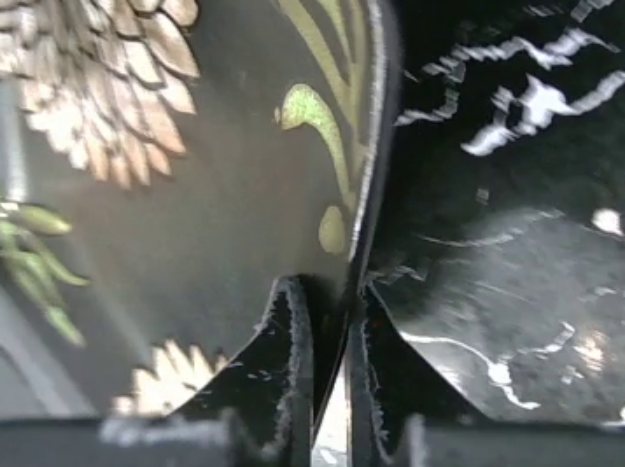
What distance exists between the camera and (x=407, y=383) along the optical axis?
0.285 ft

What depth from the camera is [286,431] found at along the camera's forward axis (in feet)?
0.23

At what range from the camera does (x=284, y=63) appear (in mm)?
162

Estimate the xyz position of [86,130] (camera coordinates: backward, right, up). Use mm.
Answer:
(-226, -74, 34)

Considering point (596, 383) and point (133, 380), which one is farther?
point (133, 380)

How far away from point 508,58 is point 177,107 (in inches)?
3.75

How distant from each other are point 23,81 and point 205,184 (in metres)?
0.08

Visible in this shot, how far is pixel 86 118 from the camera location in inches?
8.77

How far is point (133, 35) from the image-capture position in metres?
0.19

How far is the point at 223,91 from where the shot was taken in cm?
18.3

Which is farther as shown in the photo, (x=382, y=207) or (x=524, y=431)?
(x=382, y=207)

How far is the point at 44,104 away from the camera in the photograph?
0.763ft

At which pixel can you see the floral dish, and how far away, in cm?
(107, 74), 20.7 cm

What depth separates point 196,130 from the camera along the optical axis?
0.20m

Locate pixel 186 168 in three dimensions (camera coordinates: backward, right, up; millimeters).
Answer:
(-206, -37, 19)

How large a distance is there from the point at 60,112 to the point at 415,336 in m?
0.14

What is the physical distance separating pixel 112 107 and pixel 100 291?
84 millimetres

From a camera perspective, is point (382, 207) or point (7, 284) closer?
point (382, 207)
